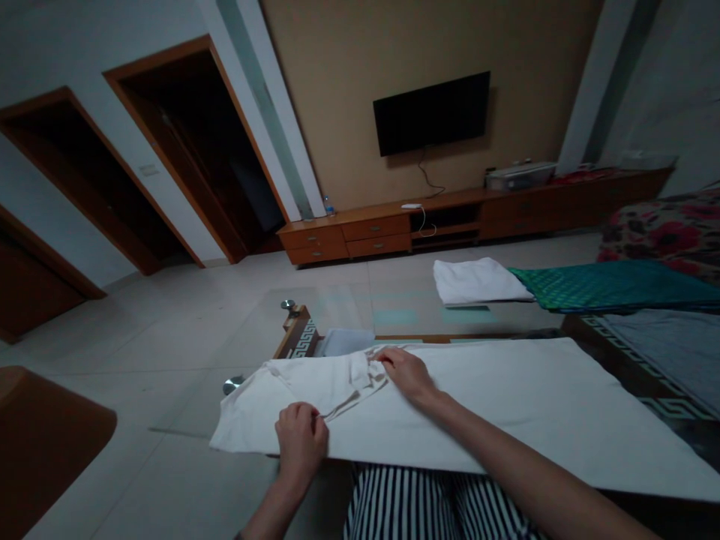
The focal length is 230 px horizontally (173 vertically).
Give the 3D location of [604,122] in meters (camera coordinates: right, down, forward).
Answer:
(1.495, -1.208, 1.690)

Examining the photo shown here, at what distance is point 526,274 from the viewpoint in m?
0.74

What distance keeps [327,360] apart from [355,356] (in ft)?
0.21

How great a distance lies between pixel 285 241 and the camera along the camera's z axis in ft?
6.15

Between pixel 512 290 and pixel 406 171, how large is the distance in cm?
177.4

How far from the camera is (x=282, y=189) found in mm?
1950

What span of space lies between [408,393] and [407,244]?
5.430 feet

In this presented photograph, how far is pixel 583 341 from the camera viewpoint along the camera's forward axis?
2.485ft

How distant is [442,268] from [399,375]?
515 mm

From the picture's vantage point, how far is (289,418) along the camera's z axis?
0.37 meters

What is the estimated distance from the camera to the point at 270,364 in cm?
51.5

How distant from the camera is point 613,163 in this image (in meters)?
1.73

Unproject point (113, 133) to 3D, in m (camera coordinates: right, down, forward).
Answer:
(-1.956, -1.436, 1.695)

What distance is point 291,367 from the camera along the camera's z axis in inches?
20.18

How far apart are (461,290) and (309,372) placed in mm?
478

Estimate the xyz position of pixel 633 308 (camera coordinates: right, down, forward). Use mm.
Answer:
(586, 112, 574)

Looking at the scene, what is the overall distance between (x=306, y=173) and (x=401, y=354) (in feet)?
6.66

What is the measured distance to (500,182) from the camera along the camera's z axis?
6.076 feet
